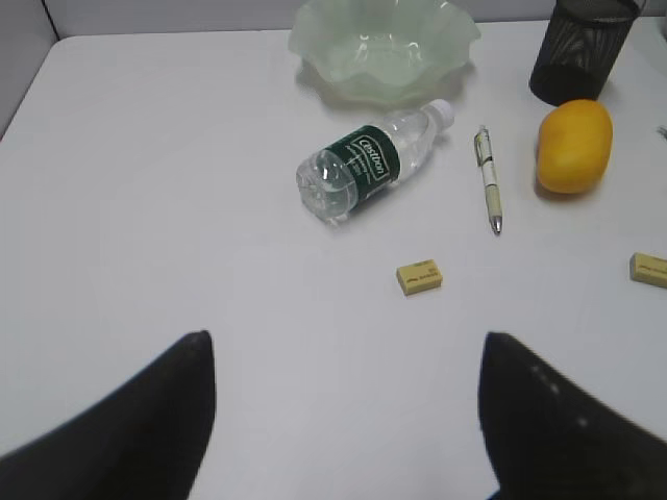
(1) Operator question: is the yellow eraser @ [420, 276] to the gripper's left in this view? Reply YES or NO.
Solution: NO
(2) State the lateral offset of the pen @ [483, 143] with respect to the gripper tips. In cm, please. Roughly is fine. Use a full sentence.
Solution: Lining my fingers up with the pen @ [483, 143] takes a sideways move of 15 centimetres to the right.
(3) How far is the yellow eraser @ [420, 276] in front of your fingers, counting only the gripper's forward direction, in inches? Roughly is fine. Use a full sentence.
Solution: Measured along the approach axis, the fingertips are short of the yellow eraser @ [420, 276] by 11 inches.
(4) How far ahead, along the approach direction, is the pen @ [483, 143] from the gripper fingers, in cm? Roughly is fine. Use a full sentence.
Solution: The axial distance from the jaws to the pen @ [483, 143] is 42 centimetres.
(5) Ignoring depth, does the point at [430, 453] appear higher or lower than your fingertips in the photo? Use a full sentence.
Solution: The point at [430, 453] is lower in the photo.
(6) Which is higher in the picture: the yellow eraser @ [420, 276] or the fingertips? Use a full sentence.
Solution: The yellow eraser @ [420, 276] is higher in the picture.
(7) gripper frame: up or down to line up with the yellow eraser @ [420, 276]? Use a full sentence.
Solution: To aim directly at the yellow eraser @ [420, 276], the end effector must shift, in its own frame, down.
